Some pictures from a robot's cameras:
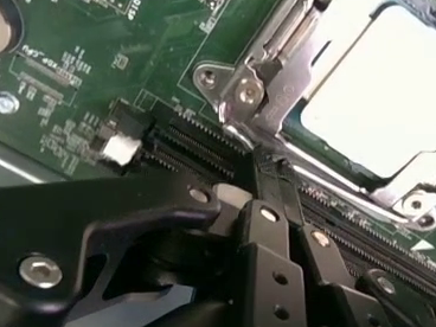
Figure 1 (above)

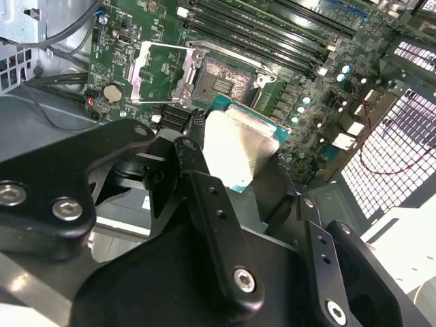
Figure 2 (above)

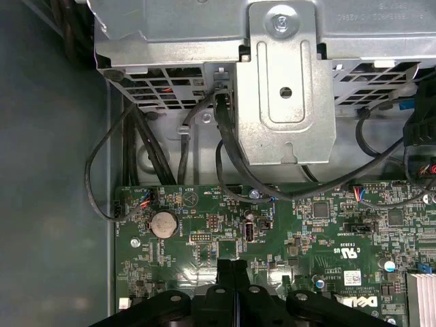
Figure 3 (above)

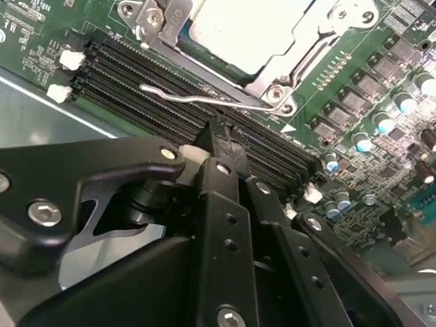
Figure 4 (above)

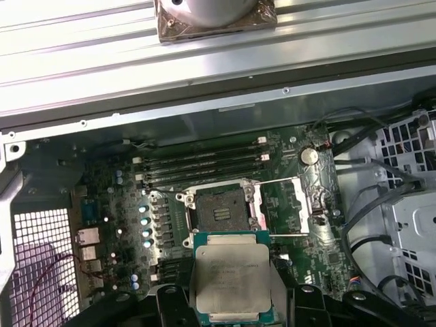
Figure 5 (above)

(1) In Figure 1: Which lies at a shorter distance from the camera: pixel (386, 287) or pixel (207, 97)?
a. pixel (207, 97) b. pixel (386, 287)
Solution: b
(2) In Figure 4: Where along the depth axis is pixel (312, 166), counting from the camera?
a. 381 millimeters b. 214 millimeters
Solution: b
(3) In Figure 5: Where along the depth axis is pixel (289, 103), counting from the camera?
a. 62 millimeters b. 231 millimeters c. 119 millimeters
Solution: b
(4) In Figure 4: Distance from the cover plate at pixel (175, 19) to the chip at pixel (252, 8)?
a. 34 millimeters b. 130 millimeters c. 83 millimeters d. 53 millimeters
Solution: a
